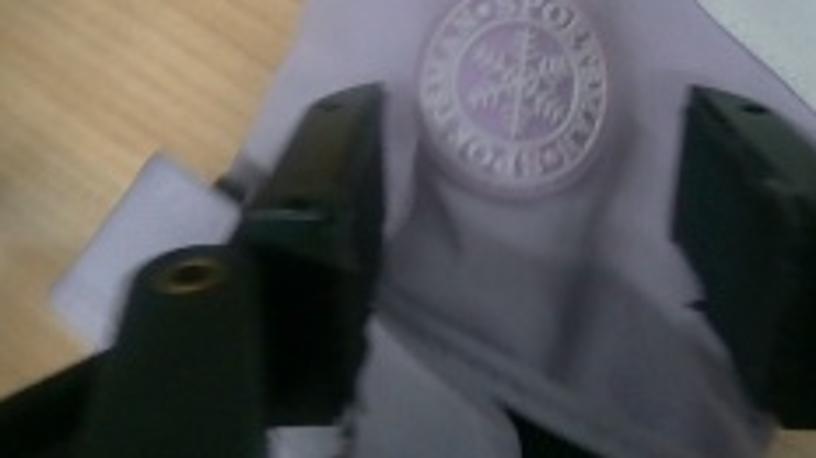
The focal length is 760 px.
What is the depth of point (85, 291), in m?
0.09
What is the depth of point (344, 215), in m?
0.07
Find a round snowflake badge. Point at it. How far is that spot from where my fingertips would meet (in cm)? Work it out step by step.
Where the fingertips would meet: at (517, 173), depth: about 11.2 cm
Round snowflake badge: at (513, 75), depth: about 9.2 cm
Forward = object depth - fingertip depth = 9.2 - 11.2 = -2.0 cm
Right of the fingertips: about -0.2 cm
Down from the fingertips: about -1.3 cm
Straight-line distance = sqrt(forward^2 + right^2 + down^2) = sqrt((-2.0)^2 + (-0.2)^2 + (-1.3)^2) = 2.4 cm
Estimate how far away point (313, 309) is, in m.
0.07
